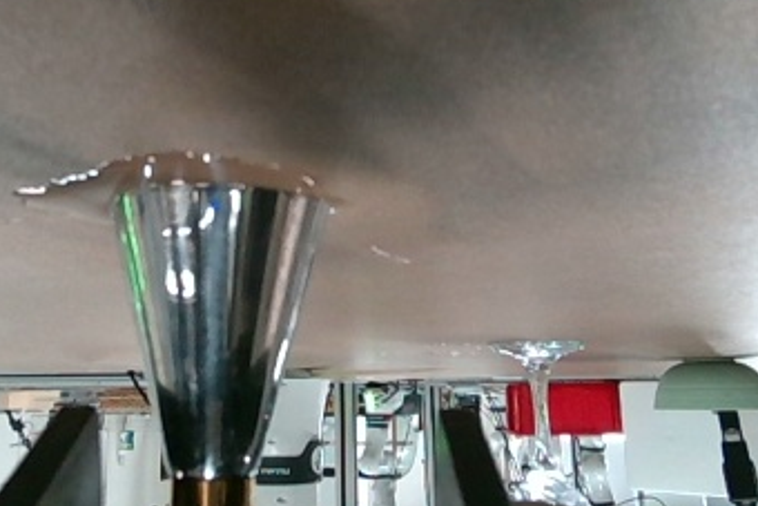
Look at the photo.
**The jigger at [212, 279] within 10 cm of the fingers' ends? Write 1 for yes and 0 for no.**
1

